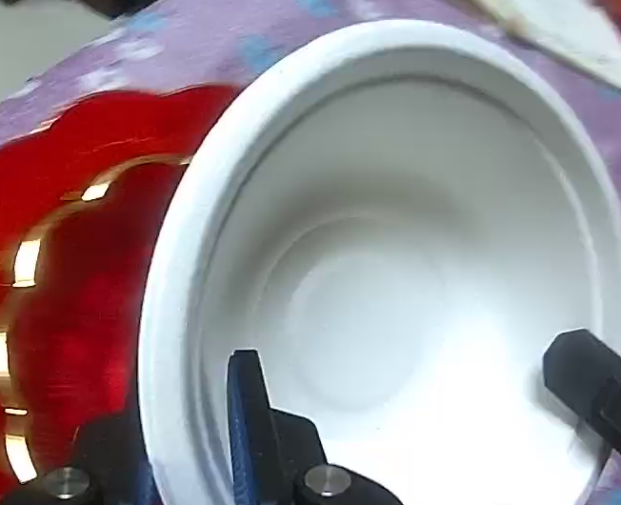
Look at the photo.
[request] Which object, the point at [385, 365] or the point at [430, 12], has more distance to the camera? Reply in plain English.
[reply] Of the point at [385, 365] and the point at [430, 12], the one sitting further away is the point at [430, 12].
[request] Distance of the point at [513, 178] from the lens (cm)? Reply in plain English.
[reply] The point at [513, 178] has a depth from the camera of 13.8 centimetres.
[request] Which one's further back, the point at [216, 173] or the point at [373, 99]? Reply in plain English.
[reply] Of the point at [216, 173] and the point at [373, 99], the more remote from the camera is the point at [373, 99].
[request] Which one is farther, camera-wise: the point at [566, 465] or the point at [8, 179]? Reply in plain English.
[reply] Of the pair the point at [566, 465] and the point at [8, 179], the one farther out is the point at [8, 179].
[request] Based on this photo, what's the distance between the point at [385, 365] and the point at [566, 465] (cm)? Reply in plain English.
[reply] Measured in 3D, the distance from the point at [385, 365] to the point at [566, 465] is 5.4 centimetres.
